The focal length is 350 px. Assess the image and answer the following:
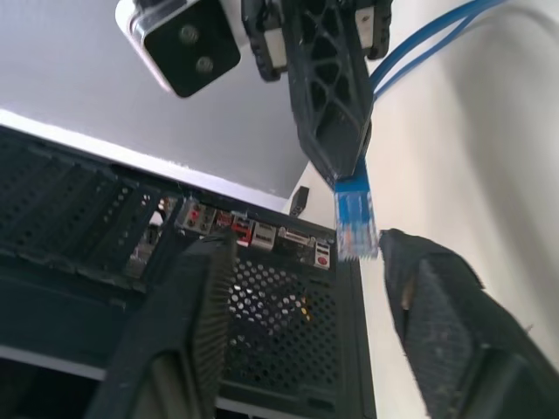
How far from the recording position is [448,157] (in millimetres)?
241

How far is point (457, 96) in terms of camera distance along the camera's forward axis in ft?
0.832

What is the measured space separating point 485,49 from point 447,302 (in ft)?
0.798

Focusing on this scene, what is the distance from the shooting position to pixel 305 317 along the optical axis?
0.904 ft

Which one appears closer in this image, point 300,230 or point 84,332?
point 84,332

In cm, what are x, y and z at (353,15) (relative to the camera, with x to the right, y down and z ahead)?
(2.4, -6.4, 11.1)

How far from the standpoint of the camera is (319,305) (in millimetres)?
289

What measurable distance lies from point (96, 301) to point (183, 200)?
12.5 centimetres

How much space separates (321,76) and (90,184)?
27.2 cm

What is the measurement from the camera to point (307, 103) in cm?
10.6

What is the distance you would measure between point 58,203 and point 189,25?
212mm

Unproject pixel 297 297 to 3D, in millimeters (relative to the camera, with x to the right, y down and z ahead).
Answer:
(15, 71, 288)

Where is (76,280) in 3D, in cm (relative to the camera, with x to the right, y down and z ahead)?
(-14.2, 4.8, 24.0)

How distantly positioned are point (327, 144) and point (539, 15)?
187 mm

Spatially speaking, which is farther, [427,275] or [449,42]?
[449,42]

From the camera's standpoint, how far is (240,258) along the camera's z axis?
0.299 m

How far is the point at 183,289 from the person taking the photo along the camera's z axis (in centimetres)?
7.0

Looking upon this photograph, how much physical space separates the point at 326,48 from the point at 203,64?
7.2 cm

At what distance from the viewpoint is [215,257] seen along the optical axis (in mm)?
83

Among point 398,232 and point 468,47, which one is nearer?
point 398,232

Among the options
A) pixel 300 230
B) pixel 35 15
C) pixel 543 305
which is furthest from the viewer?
pixel 35 15

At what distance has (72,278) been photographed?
0.240 meters

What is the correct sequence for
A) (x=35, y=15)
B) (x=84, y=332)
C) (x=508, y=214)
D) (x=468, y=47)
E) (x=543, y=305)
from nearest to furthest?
(x=543, y=305), (x=508, y=214), (x=84, y=332), (x=468, y=47), (x=35, y=15)
